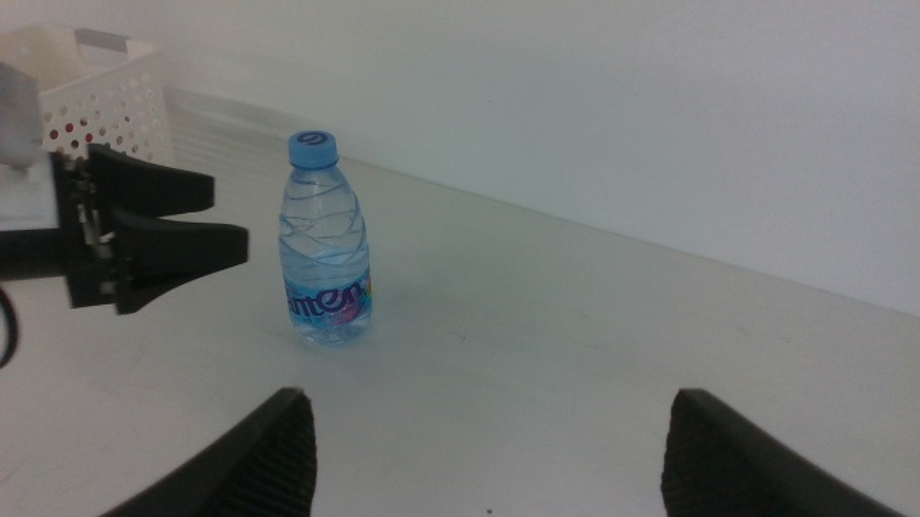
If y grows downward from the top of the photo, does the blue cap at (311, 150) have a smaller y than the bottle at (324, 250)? yes
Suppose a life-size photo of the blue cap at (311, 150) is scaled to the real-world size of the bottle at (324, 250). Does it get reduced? no
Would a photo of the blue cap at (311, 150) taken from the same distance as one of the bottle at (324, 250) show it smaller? yes
